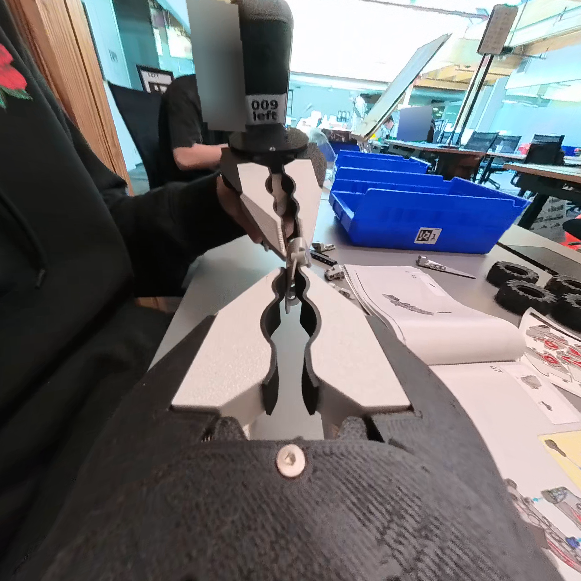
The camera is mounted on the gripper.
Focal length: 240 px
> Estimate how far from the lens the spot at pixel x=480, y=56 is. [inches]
180.5 in
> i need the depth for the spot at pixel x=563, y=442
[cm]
17.7 cm
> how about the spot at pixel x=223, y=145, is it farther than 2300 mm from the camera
No
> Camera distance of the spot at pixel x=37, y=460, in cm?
14.9 cm
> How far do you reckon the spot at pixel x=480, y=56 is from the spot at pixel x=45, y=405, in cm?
731.8 cm
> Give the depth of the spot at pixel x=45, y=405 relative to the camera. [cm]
16.3 cm
